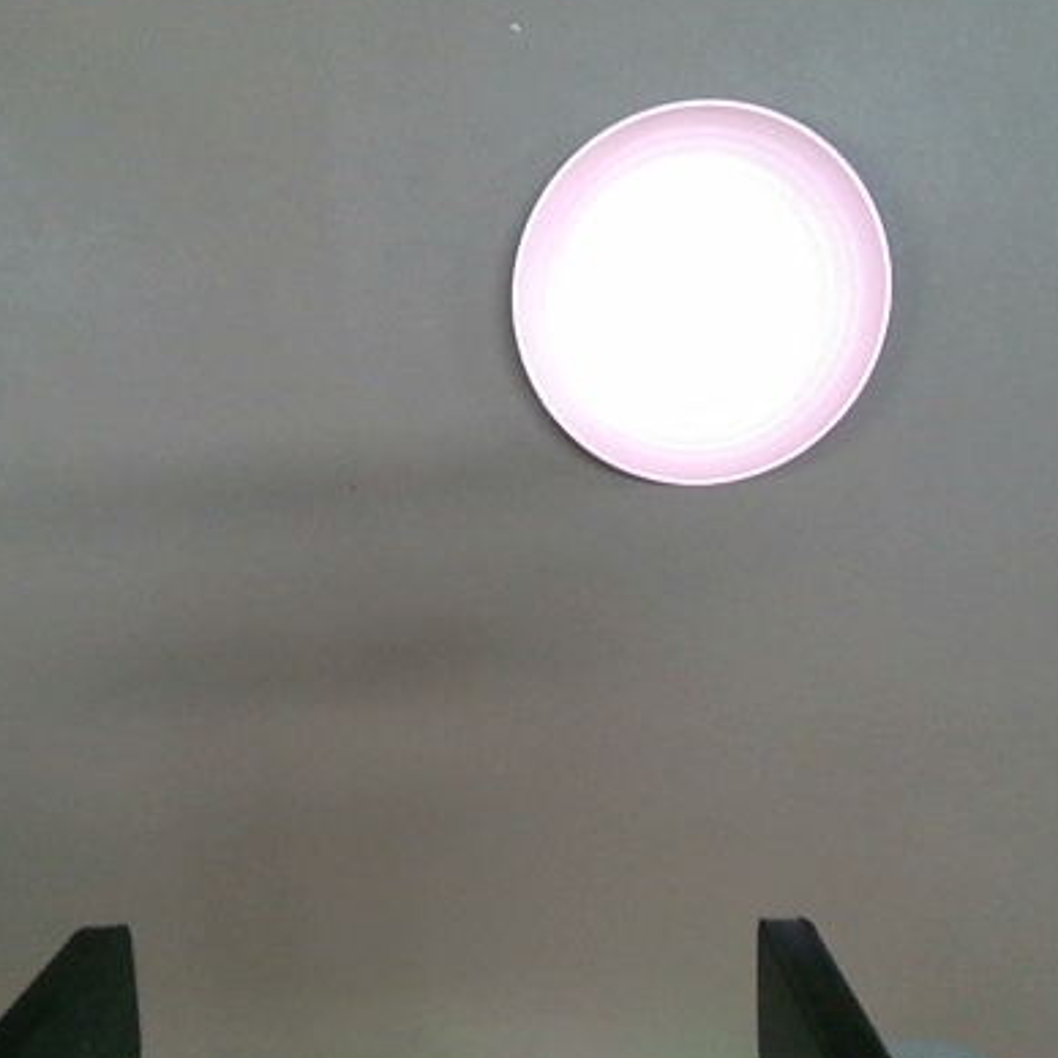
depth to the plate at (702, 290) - 22.3 inches
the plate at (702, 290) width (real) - 7.8 inches
